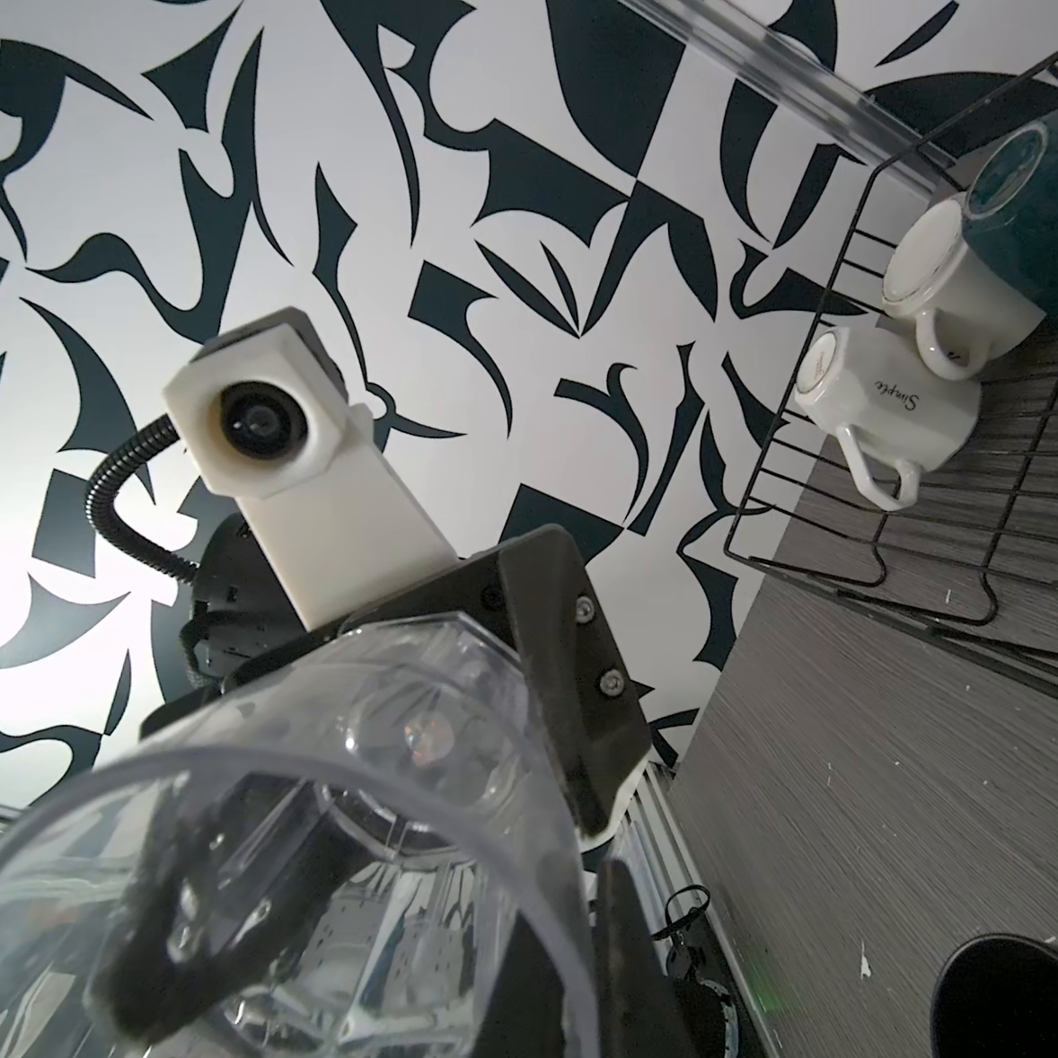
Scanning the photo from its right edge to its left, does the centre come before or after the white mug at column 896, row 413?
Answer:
after
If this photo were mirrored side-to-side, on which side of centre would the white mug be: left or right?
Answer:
left
